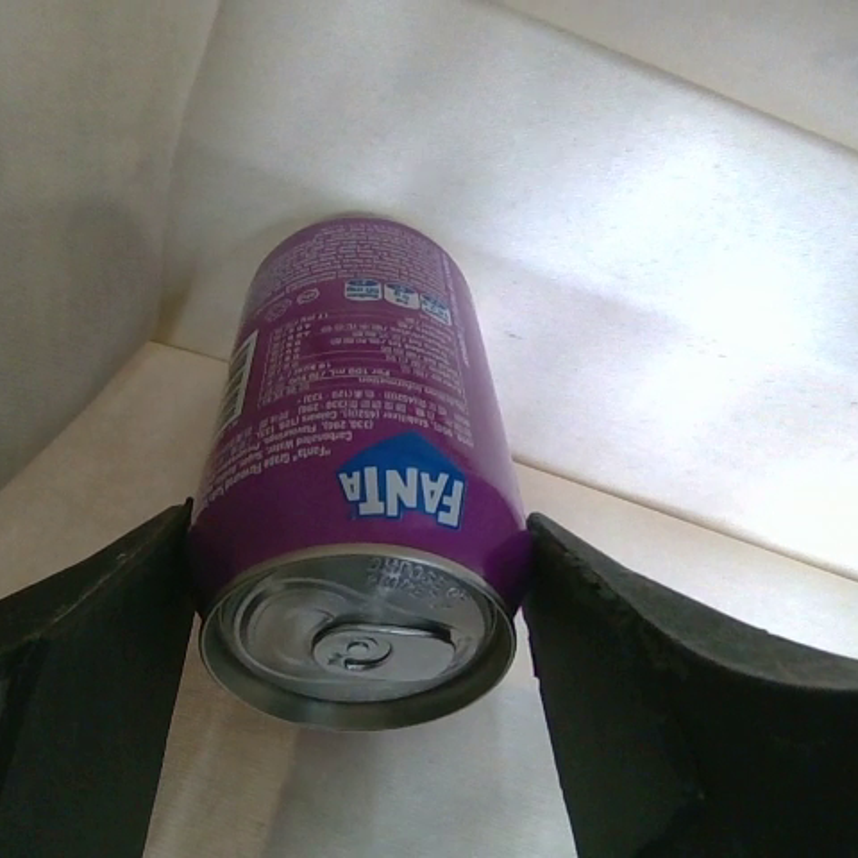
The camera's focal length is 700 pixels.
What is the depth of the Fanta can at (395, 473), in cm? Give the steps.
Actual size ≈ 5.7 cm
Endpoints: (204, 473), (513, 473)
Size in the image = 513 − 204 = 309 px
Depth = focal length × actual size ÷ size in the image = 700 × 5.7 ÷ 309 = 12.9 cm
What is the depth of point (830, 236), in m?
0.178
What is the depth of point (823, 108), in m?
0.164
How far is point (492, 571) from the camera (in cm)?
11.1
